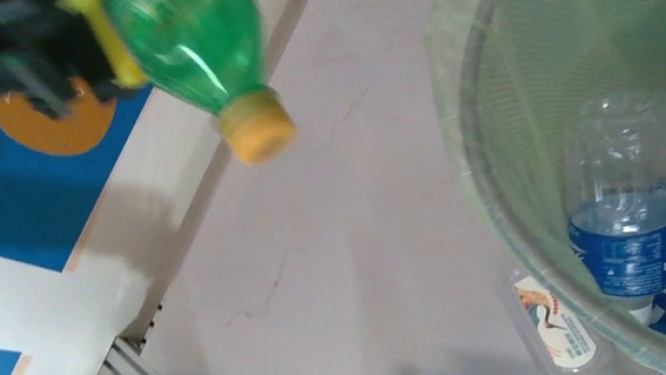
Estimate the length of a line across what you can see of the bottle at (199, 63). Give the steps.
Physical size ≈ 5.2 cm
Opposite edges: (165, 90), (260, 19)
Size in the image = sqrt((260 - 165)^2 + (90 - 19)^2) = 119 px
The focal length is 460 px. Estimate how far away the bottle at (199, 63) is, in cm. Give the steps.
Depth = focal length * physical size / size in the image = 460 * 5.2 / 119 = 20.1 cm
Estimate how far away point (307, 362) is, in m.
0.537
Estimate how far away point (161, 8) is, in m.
0.185
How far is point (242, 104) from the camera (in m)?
0.197
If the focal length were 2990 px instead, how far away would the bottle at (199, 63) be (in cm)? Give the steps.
Depth = focal length * physical size / size in the image = 2990 * 5.2 / 119 = 130.7 cm
